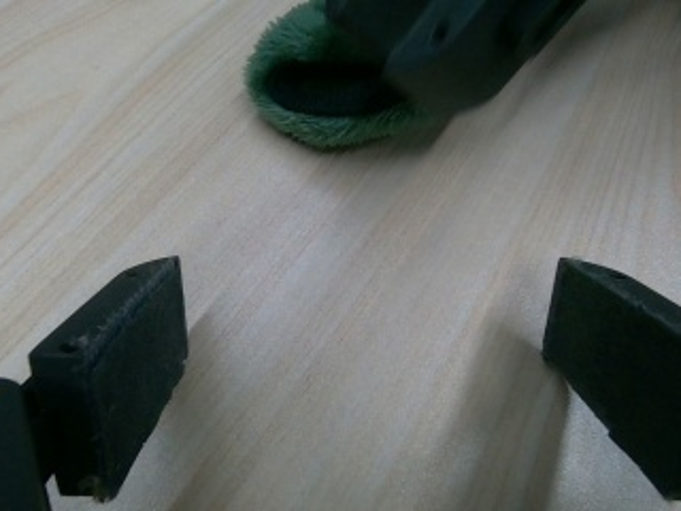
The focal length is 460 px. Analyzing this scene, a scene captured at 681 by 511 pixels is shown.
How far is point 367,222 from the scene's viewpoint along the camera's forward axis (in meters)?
0.120

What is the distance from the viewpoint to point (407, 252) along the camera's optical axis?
0.382 ft

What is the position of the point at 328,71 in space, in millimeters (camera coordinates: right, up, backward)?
(-3, 50, -125)

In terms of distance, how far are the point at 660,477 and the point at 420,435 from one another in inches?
1.64

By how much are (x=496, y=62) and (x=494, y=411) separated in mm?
71

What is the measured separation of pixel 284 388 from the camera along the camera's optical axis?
100 mm

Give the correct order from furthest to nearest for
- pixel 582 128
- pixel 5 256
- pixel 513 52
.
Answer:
pixel 582 128, pixel 5 256, pixel 513 52

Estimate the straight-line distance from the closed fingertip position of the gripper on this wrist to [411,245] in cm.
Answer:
1.6

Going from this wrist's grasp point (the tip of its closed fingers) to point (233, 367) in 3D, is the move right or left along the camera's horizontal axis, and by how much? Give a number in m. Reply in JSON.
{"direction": "left", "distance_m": 0.030}

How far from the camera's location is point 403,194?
12.4cm

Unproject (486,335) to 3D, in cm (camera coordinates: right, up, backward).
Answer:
(3.3, -1.8, -10.7)

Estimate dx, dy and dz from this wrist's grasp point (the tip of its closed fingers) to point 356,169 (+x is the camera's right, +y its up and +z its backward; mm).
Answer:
(-2, 31, -14)

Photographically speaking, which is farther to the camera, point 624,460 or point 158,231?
point 158,231

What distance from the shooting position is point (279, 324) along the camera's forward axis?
107 mm

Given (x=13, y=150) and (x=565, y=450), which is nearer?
(x=565, y=450)

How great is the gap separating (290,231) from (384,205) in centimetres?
2.6

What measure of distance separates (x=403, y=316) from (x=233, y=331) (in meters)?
0.040

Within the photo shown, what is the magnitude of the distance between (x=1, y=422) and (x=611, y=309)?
0.083m

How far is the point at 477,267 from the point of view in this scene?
11.5 cm

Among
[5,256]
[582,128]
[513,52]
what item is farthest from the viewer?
[582,128]

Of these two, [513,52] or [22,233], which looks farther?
[22,233]

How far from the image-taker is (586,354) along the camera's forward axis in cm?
8.2

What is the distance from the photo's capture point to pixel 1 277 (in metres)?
0.110

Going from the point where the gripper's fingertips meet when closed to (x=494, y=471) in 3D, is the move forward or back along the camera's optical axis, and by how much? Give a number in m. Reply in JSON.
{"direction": "back", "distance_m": 0.020}

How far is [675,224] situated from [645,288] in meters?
0.062

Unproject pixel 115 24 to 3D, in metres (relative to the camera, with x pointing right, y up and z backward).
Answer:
(-0.076, 0.079, -0.154)

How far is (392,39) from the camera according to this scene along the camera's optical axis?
9.1 cm
